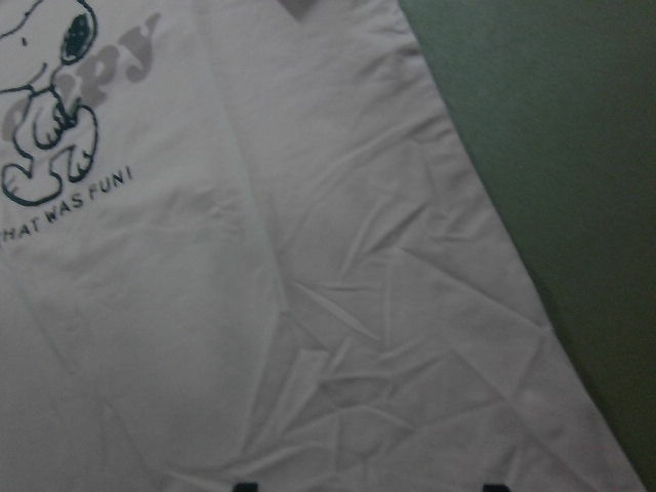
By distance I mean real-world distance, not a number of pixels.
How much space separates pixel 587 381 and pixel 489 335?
0.043 m

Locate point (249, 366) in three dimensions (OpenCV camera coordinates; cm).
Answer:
(-4.1, 6.3, 24.7)

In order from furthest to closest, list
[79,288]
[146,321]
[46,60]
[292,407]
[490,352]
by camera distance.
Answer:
[46,60]
[79,288]
[146,321]
[292,407]
[490,352]

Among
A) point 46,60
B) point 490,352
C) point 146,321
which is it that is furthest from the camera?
point 46,60

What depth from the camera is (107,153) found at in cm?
30.8

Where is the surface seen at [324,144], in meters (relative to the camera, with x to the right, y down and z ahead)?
(-0.003, -0.055, 0.261)

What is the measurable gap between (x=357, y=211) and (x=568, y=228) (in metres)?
0.099

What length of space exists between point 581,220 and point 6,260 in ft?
1.134

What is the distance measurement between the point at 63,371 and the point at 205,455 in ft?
0.356

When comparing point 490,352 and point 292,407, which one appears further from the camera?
point 292,407

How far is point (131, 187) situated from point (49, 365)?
119 millimetres

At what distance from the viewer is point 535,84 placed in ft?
0.761

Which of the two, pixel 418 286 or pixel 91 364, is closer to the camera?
pixel 418 286

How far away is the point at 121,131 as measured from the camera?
30.8 centimetres

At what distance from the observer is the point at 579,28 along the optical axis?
0.231 m

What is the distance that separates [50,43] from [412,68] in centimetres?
27.4

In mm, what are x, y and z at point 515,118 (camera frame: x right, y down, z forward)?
(91, -62, 232)

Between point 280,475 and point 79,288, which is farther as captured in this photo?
point 79,288

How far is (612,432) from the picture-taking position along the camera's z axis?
0.192m

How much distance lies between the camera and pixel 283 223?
10.16 inches

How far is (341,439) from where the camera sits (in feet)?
0.738

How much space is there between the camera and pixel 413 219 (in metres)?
0.236

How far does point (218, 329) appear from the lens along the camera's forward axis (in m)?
0.256
